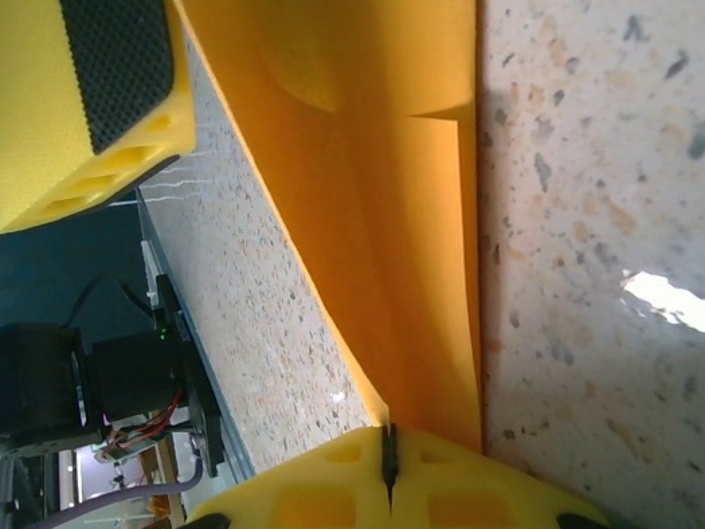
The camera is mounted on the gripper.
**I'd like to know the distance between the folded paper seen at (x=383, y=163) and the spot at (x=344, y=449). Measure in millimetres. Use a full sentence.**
As the crow flies, the folded paper seen at (x=383, y=163) to the spot at (x=344, y=449) is 45 millimetres.

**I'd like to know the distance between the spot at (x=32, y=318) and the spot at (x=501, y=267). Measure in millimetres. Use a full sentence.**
As the crow flies, the spot at (x=32, y=318) to the spot at (x=501, y=267) is 755 millimetres.

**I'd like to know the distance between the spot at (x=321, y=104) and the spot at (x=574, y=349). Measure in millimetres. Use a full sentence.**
As the crow flies, the spot at (x=321, y=104) to the spot at (x=574, y=349) is 56 millimetres.

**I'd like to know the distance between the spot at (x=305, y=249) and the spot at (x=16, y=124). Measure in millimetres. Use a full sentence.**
As the crow flies, the spot at (x=305, y=249) to the spot at (x=16, y=124) is 52 millimetres.

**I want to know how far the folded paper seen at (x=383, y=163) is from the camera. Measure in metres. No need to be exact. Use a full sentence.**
The camera sees the folded paper seen at (x=383, y=163) at a depth of 0.08 metres.

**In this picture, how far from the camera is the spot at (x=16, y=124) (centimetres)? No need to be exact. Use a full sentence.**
Relative to the camera, the spot at (x=16, y=124) sits at a depth of 9 centimetres.

